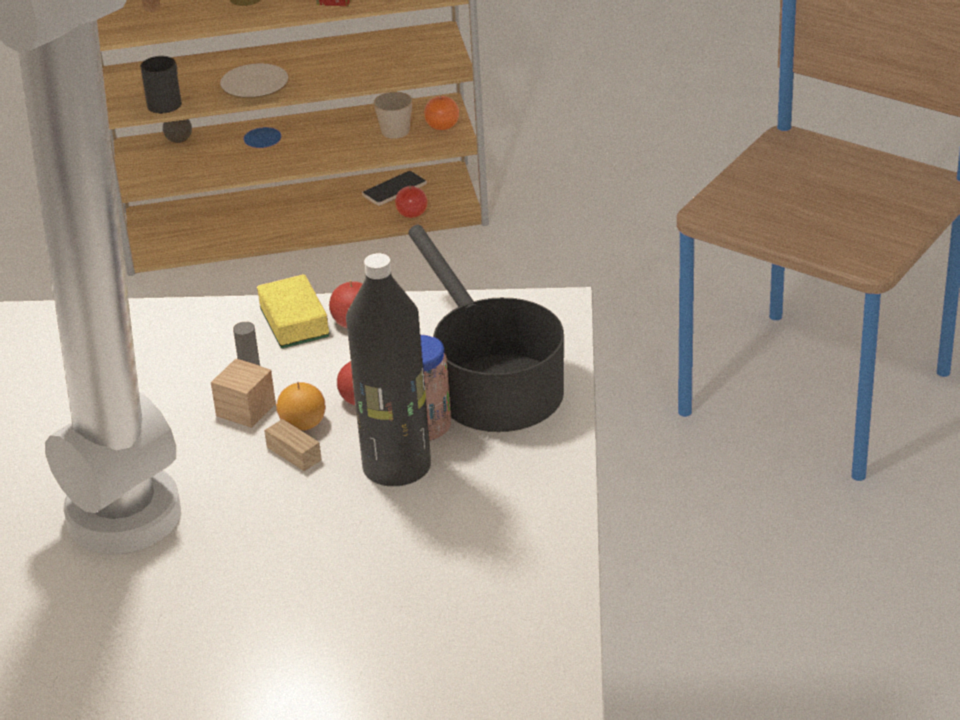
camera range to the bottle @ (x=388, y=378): 2.47 meters
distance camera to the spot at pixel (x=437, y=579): 2.43 meters
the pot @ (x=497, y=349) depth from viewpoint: 2.77 meters
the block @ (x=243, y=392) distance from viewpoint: 2.65 meters
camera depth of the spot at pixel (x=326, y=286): 4.51 meters
